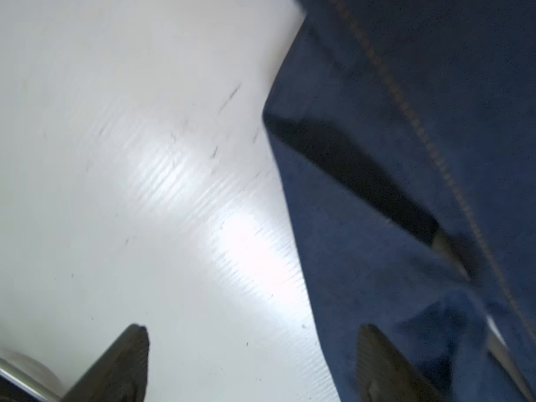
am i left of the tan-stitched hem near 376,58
Yes.
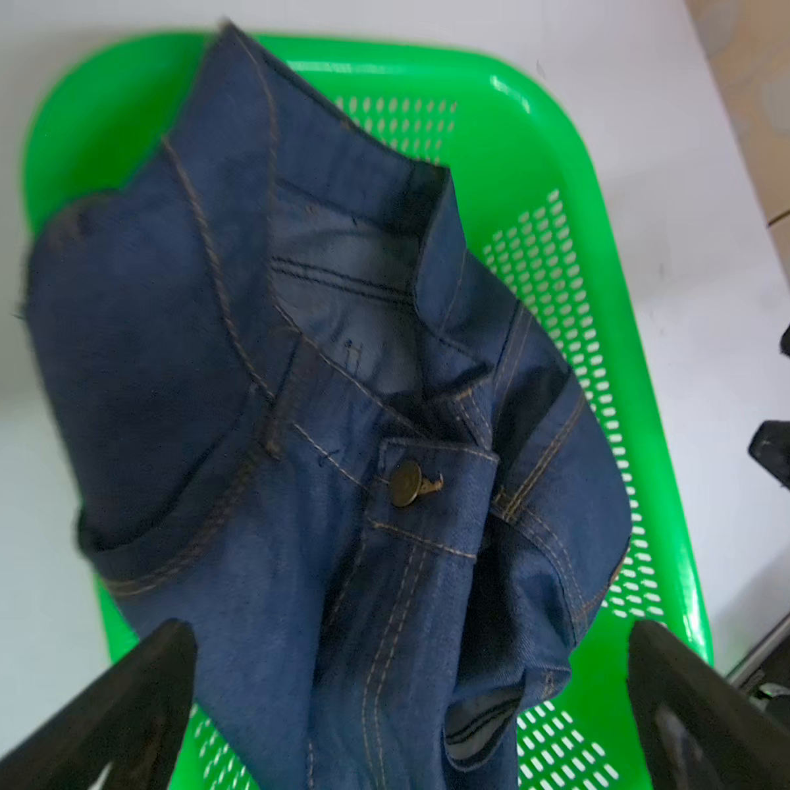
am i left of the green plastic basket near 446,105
Yes.
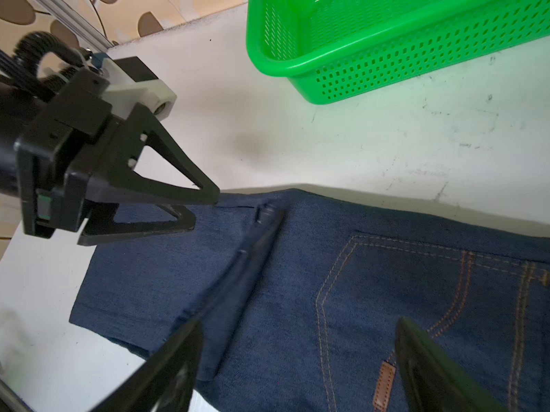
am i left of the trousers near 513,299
Yes.
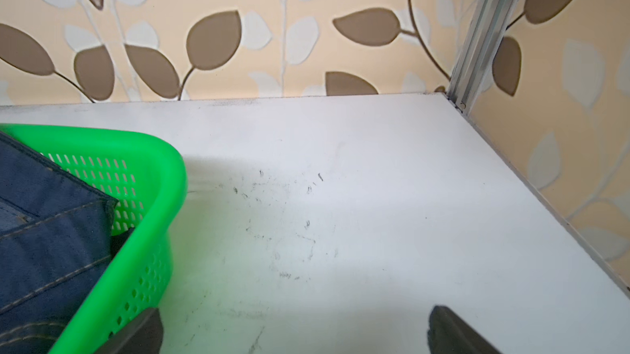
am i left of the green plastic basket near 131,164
No.
